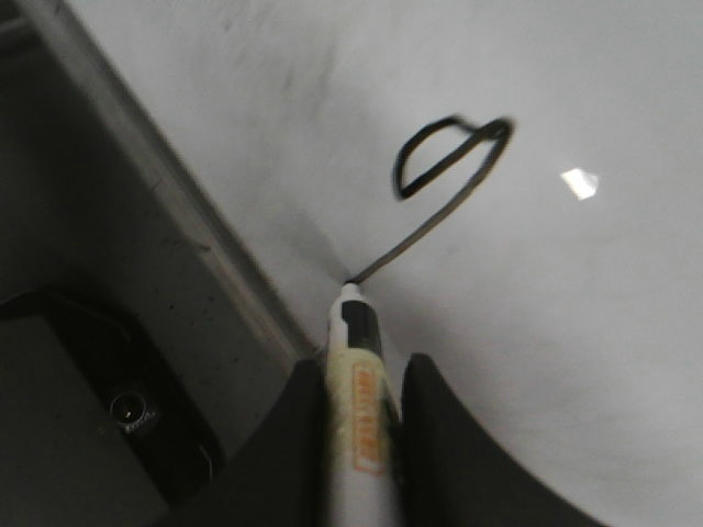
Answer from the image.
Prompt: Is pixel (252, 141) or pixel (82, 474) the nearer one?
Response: pixel (252, 141)

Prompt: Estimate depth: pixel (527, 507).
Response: 2.4 inches

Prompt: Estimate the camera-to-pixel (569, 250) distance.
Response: 6.1 inches

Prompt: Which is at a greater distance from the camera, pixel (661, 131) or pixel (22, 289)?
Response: pixel (22, 289)

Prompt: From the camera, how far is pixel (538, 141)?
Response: 6.0 inches

